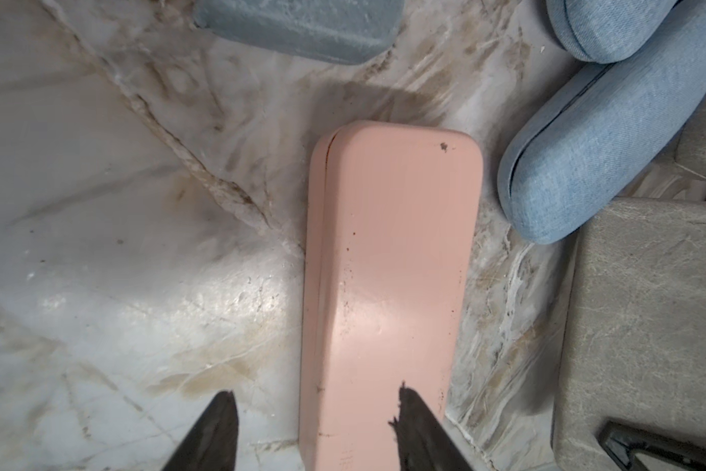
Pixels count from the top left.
Input: Where is the long pink case located at <386, 291> left-right relative to the gripper fingers, and how far? A rough figure will do.
Output: right: 3 centimetres
Input: Along the approach axis, how far is the long pink case located at <386, 291> ahead of the jaws? A rough figure will do.
Output: 5 centimetres
